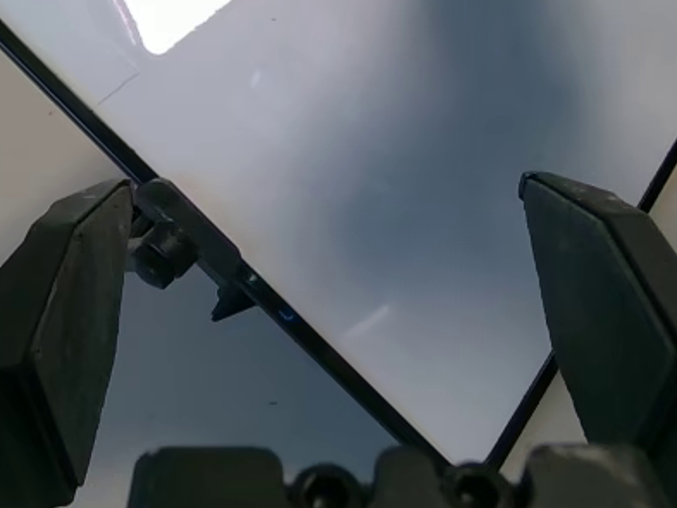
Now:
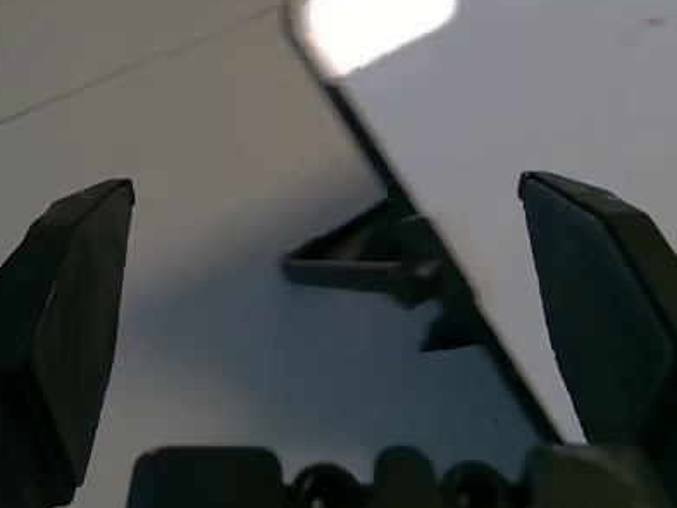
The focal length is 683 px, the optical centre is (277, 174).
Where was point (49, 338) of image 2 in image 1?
on the gripper
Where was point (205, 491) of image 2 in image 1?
on the gripper
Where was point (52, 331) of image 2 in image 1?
on the gripper
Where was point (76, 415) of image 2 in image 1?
on the gripper
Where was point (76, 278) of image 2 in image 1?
on the gripper
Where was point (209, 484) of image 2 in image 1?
on the gripper
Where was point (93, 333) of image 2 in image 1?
on the gripper
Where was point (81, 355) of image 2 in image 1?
on the gripper
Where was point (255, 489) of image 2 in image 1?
on the gripper
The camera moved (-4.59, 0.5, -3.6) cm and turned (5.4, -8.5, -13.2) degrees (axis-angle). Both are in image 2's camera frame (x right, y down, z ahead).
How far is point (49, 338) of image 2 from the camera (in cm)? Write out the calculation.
Match in image 1: it moves with the camera, so can't triangulate
Estimated depth ≈ 8.2 cm
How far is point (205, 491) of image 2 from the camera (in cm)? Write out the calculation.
Match in image 1: it moves with the camera, so can't triangulate
Estimated depth ≈ 5.6 cm
